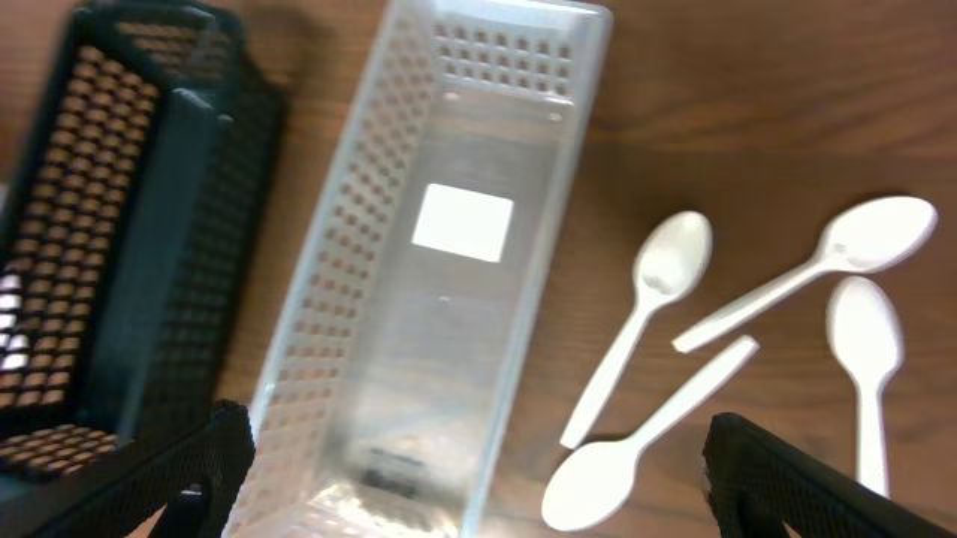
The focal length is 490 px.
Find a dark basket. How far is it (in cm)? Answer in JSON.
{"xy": [138, 192], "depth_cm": 37.4}
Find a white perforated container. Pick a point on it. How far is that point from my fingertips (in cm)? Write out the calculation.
Where the fingertips would meet: at (472, 445), depth ≈ 9.5 cm
White perforated container: at (394, 366), depth ≈ 32.9 cm
Forward = object depth − fingertip depth = 32.9 − 9.5 = 23.4 cm
Right of the fingertips ≈ -5.4 cm
Down from the fingertips ≈ 3.3 cm
Total distance = √(forward² + right² + down²) = √(23.4² + (-5.4)² + 3.3²) = 24.2 cm
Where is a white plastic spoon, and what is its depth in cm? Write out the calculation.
Pixel: (673, 259)
Edge pixels: (561, 438), (700, 215)
Size in pixels = √((700 − 561)² + (438 − 215)²) = 263 px
Physical size ≈ 16.6 cm
Depth = focal length × physical size ÷ size in pixels = 490 × 16.6 ÷ 263 = 30.9 cm
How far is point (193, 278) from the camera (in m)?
0.306
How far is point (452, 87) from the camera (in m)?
0.360
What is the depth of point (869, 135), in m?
0.314
